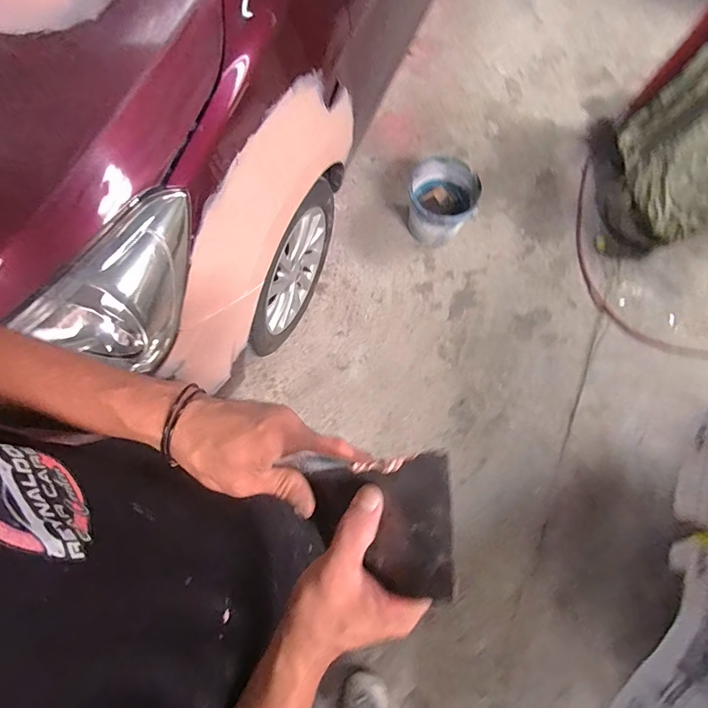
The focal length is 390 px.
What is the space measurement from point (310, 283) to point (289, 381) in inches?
14.78

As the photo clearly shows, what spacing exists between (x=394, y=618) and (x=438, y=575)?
48 mm

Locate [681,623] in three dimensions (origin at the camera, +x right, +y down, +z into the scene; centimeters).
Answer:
(61.7, 50.8, 74.3)

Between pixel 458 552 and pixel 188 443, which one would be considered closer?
pixel 188 443

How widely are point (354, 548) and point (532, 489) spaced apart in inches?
52.11

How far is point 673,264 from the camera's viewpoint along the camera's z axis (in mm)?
1647

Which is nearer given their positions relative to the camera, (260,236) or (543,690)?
(260,236)

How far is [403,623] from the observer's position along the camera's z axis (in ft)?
0.91

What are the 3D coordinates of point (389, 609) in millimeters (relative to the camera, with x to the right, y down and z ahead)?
(25, 178, 275)

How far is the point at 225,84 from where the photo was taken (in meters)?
0.66

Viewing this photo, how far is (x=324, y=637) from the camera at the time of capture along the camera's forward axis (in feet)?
0.91

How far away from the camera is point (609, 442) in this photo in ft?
4.75

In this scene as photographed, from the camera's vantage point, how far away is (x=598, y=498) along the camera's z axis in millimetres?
1381

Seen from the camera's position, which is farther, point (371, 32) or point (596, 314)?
point (596, 314)

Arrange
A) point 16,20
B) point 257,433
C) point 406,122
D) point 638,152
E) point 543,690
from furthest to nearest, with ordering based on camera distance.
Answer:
point 406,122
point 638,152
point 543,690
point 16,20
point 257,433

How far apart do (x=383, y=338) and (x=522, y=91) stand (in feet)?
4.66

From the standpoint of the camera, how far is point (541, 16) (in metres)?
1.98

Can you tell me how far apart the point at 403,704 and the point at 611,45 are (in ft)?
9.80

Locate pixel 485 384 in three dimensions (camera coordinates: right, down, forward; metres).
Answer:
(0.499, 0.115, 1.498)

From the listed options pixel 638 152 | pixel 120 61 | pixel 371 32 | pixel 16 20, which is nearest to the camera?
pixel 120 61

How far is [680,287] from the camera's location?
1624 millimetres

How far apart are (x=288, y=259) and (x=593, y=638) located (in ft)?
4.87

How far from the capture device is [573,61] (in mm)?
1926
